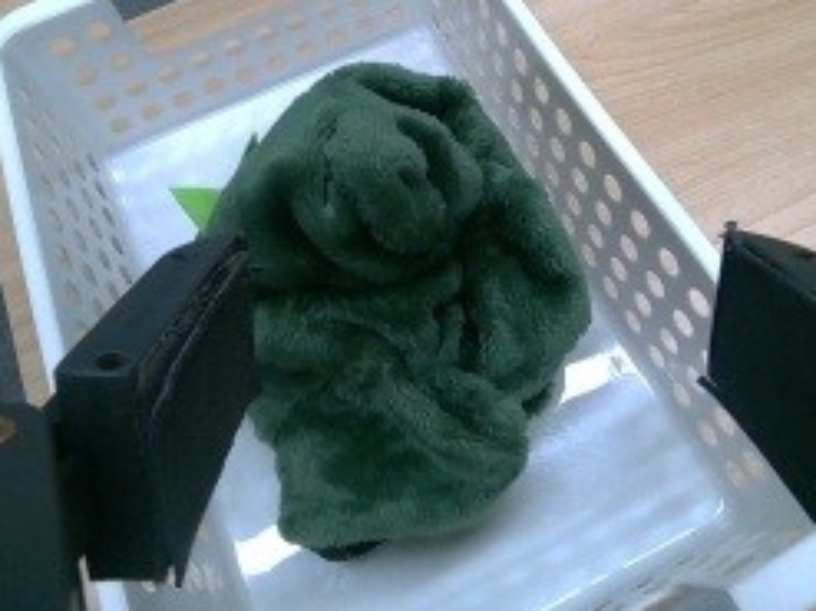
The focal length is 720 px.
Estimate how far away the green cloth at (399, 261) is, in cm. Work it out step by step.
Actual size ≈ 13.3 cm
Endpoints: (357, 64), (456, 526)
Size in pixels = √((456 − 357)² + (526 − 64)²) = 472 px
Distance = focal length × actual size / size in pixels = 720 × 13.3 / 472 = 20.3 cm
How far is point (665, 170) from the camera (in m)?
0.288
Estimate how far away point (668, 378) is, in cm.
23.5
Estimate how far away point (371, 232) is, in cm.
18.2
